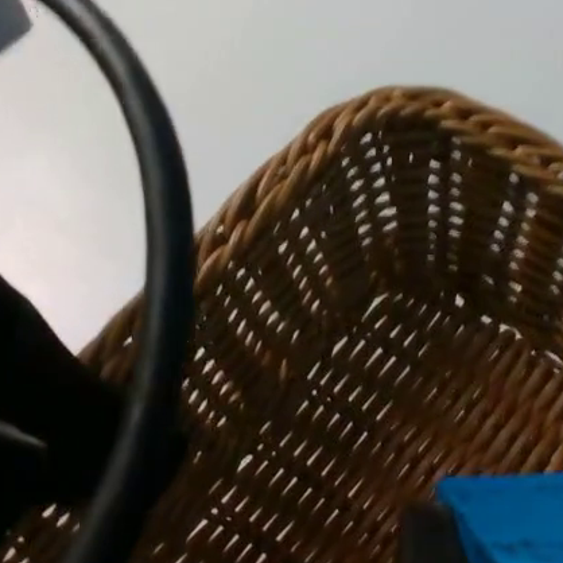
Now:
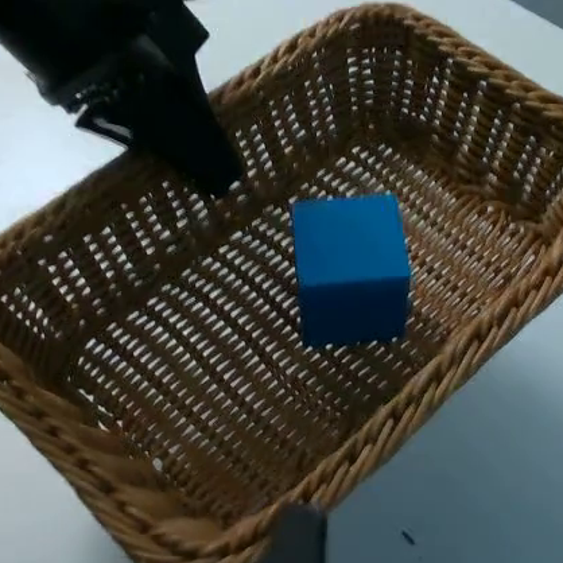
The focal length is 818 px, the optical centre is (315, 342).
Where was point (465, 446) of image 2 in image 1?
out of view
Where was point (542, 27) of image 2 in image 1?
out of view
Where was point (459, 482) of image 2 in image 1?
out of view
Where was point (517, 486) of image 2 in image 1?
out of view
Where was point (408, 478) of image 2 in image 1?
out of view
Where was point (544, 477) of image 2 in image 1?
out of view
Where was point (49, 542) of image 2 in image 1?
out of view
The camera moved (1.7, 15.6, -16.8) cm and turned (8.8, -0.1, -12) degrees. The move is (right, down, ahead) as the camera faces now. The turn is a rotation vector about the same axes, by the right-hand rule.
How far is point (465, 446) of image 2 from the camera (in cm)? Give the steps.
Match in image 1: out of view, so can't triangulate
Estimated depth ≈ 45.8 cm
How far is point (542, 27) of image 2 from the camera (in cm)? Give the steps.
Match in image 1: out of view, so can't triangulate
Estimated depth ≈ 70.8 cm
